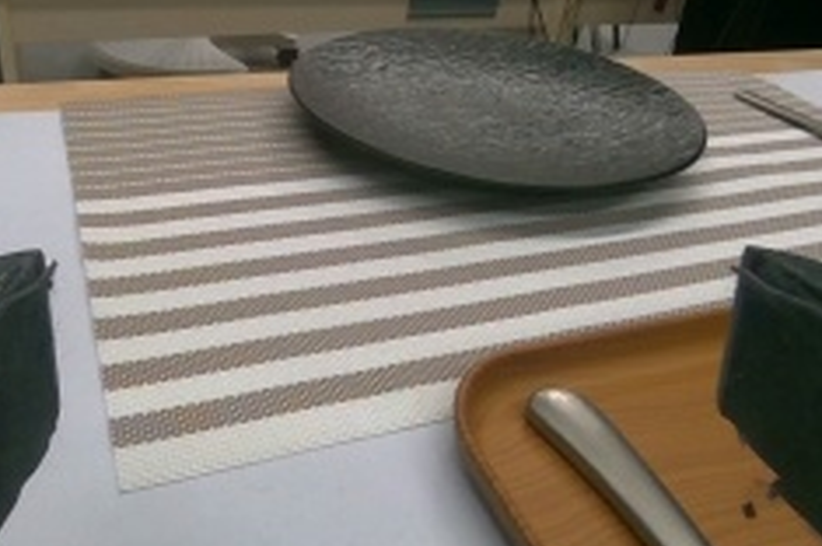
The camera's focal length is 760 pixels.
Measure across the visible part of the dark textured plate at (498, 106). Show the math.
Real size ≈ 19.9 cm
Edge pixels: (291, 74), (705, 143)
Size in pixels = √((705 − 291)² + (143 − 74)²) = 420 px
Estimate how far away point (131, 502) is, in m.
0.187
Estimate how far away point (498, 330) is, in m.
0.254
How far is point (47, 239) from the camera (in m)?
0.283
